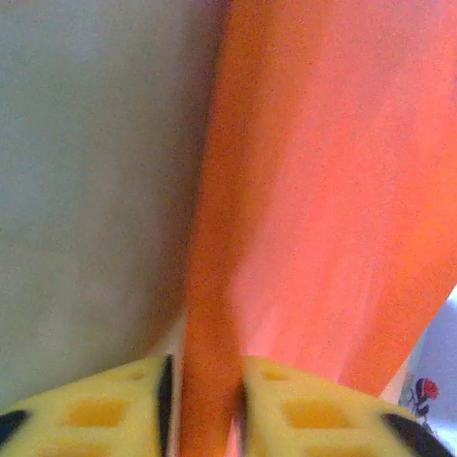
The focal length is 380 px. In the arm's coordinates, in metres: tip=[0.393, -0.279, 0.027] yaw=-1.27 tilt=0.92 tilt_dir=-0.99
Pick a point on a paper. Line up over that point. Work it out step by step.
Paper: pixel (325, 194)
Spot straight below the gripper: (203, 351)
Gap right in the picture ~ 0.074 m
Gap up in the picture ~ 0.029 m
Picture right, in the arm's axes = (cos(yaw), sin(yaw)) = (cos(-1.27), sin(-1.27)) = (0.296, -0.955)
Picture up, in the arm's axes = (-sin(yaw), cos(yaw)) = (0.955, 0.296)
Move = gap right * picture right + gap up * picture up = 0.074 * (0.296, -0.955) + 0.029 * (0.955, 0.296) = (0.050, -0.062) m
New position = tip + move = (0.393, -0.279) + (0.050, -0.062) = (0.443, -0.341) m
Distance to move = sqrt(0.050**2 + (-0.062)**2) = 0.080 m
Lined up already (within 0.02 m)? 0.080 >= 0.02, so no
